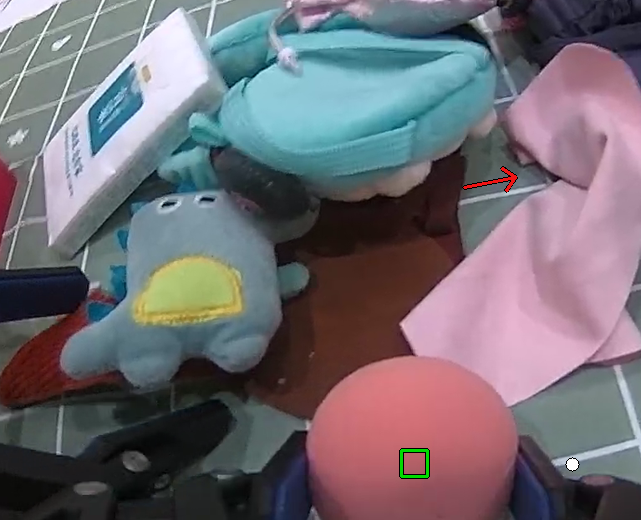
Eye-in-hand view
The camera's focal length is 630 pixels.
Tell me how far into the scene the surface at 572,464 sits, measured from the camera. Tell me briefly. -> Estimated at 15cm.
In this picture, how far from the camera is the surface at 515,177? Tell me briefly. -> Maybe 21cm.
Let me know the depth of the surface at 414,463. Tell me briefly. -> Roughly 12cm.
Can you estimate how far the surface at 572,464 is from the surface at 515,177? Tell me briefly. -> About 10cm apart.
